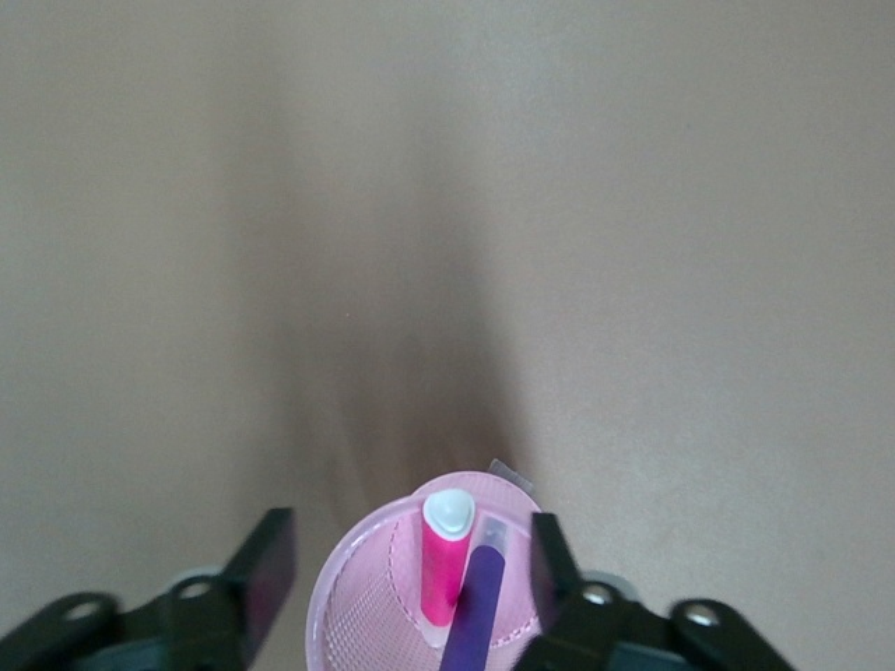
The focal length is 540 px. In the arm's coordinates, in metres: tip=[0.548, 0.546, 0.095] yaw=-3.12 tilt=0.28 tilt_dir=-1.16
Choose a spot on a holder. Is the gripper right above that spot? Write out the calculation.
Holder: at (357, 594)
Going straight down, the gripper lands at: (415, 533)
Offset right in the image ≈ -0.024 m
Offset up in the image ≈ -0.024 m
Image right, in the arm's axes = (cos(yaw), sin(yaw)) = (cos(-3.12), sin(-3.12)) = (-1.000, -0.022)
Image up, in the arm's axes = (-sin(yaw), cos(yaw)) = (0.022, -1.000)
Move = offset right × image right + offset up × image up = -0.024 × (-1.000, -0.022) + (-0.024) × (0.022, -1.000) = (0.023, 0.025) m
Target = tip + move = (0.548, 0.546) + (0.023, 0.025) = (0.571, 0.571) m
Length of the move = √(0.023² + 0.025²) = 0.034 m
Lined up (within 0.02 m)? 0.034 ≥ 0.02, so no
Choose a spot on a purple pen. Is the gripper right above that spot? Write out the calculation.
Purple pen: at (476, 622)
Going straight down, the gripper lands at: (415, 533)
Offset right in the image ≈ 0.016 m
Offset up in the image ≈ -0.035 m
Image right, in the arm's axes = (cos(yaw), sin(yaw)) = (cos(-3.12), sin(-3.12)) = (-1.000, -0.022)
Image up, in the arm's axes = (-sin(yaw), cos(yaw)) = (0.022, -1.000)
Move = offset right × image right + offset up × image up = 0.016 × (-1.000, -0.022) + (-0.035) × (0.022, -1.000) = (-0.017, 0.035) m
Target = tip + move = (0.548, 0.546) + (-0.017, 0.035) = (0.531, 0.581) m
Length of the move = √((-0.017)² + 0.035²) = 0.039 m
Lined up (within 0.02 m)? 0.039 ≥ 0.02, so no
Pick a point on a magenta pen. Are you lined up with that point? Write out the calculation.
Magenta pen: at (444, 565)
Going straight down, the gripper lands at: (415, 533)
Offset right in the image ≈ 0.007 m
Offset up in the image ≈ -0.011 m
Image right, in the arm's axes = (cos(yaw), sin(yaw)) = (cos(-3.12), sin(-3.12)) = (-1.000, -0.022)
Image up, in the arm's axes = (-sin(yaw), cos(yaw)) = (0.022, -1.000)
Move = offset right × image right + offset up × image up = 0.007 × (-1.000, -0.022) + (-0.011) × (0.022, -1.000) = (-0.007, 0.011) m
Target = tip + move = (0.548, 0.546) + (-0.007, 0.011) = (0.541, 0.557) m
Length of the move = √((-0.007)² + 0.011²) = 0.013 m
Lined up (within 0.02 m)? 0.013 < 0.02, so yes
